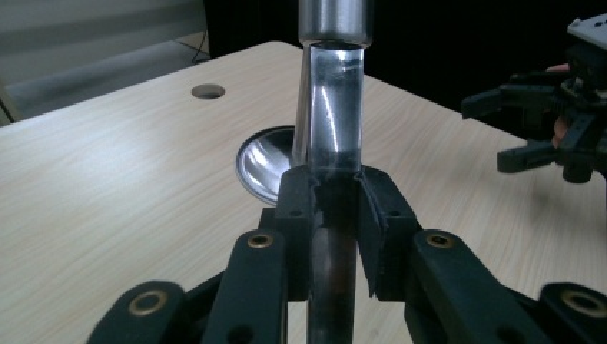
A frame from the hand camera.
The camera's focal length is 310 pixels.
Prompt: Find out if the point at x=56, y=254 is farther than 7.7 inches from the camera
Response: yes

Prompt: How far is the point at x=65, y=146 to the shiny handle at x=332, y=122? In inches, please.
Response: 14.7 inches

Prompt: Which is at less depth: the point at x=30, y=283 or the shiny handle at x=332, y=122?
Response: the shiny handle at x=332, y=122

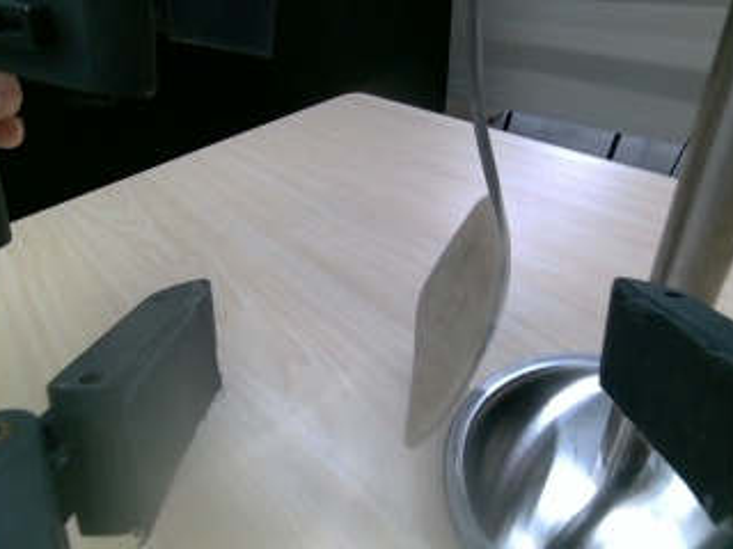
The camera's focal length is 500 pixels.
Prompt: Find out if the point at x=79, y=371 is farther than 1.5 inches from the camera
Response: yes

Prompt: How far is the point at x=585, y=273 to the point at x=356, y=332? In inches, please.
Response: 6.3 inches

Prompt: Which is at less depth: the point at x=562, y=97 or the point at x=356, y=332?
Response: the point at x=356, y=332

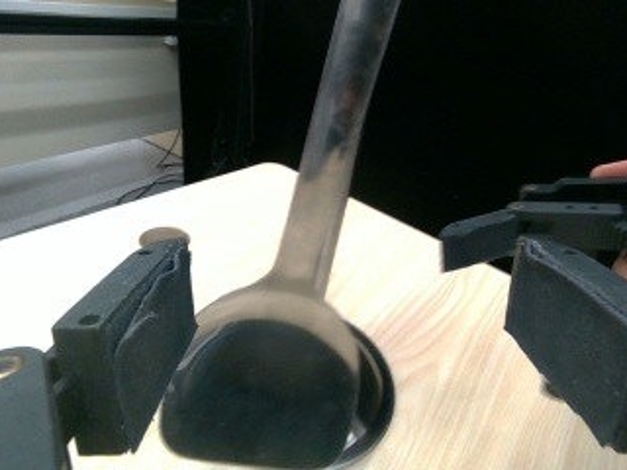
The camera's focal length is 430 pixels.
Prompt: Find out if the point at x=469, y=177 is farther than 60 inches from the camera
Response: no

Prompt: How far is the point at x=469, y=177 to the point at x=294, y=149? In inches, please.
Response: 23.4 inches

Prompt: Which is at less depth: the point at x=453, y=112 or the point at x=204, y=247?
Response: the point at x=204, y=247

